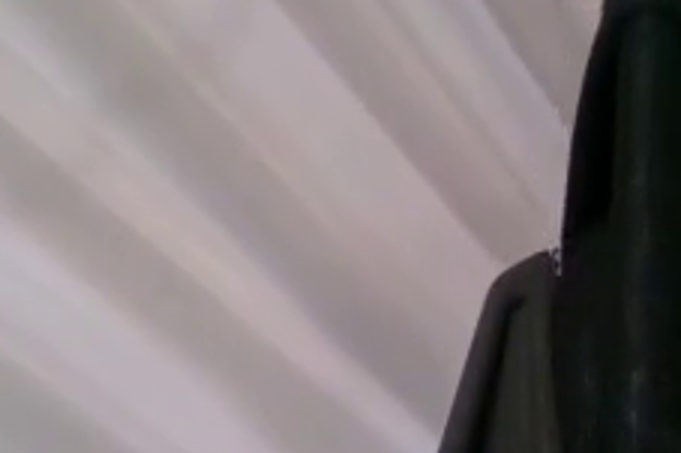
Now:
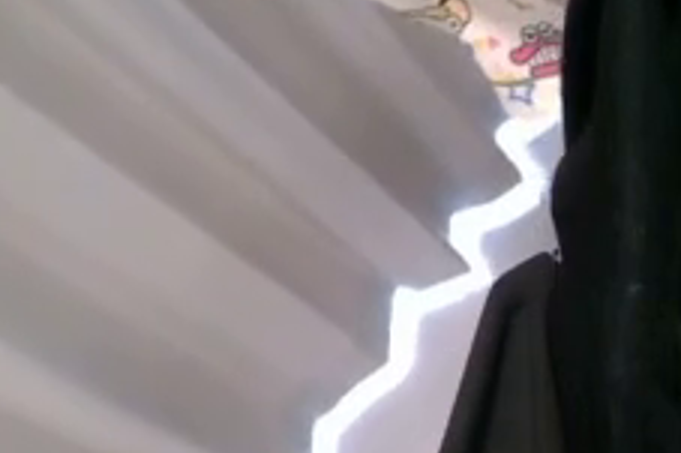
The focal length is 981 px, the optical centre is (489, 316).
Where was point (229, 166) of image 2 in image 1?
[479, 144]
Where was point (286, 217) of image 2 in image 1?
[519, 201]
